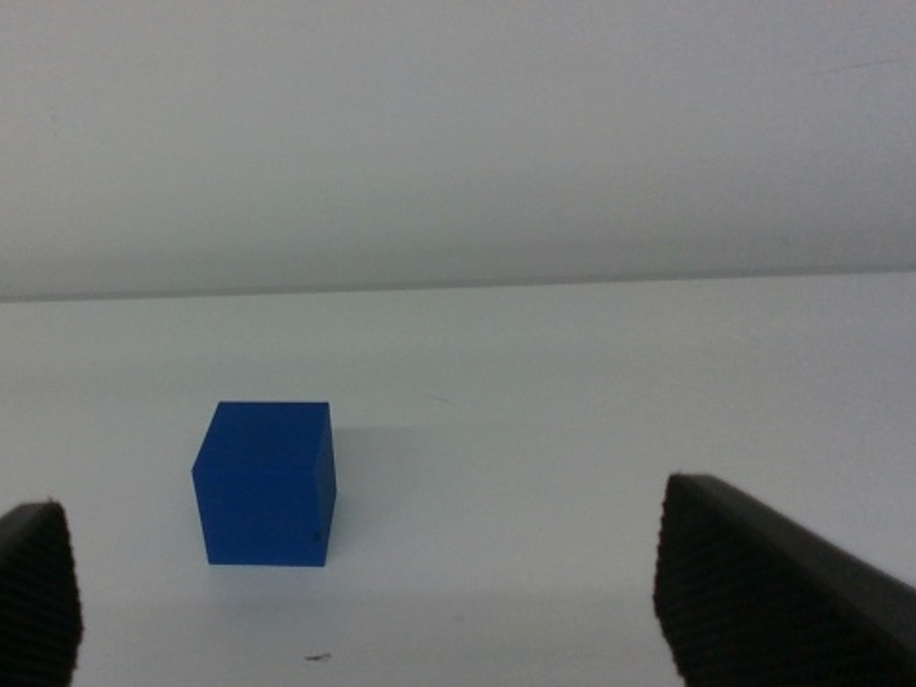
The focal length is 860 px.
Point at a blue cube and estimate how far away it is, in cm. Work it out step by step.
Location: (264, 483)
Edges: (263, 403), (263, 563)
Size in the image = 563 − 403 = 160 px
Real size ≈ 6.7 cm
Distance = focal length × real size ÷ size in the image = 860 × 6.7 ÷ 160 = 36.0 cm
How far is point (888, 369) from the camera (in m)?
0.48
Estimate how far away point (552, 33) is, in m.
0.56
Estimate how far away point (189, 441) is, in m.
0.44
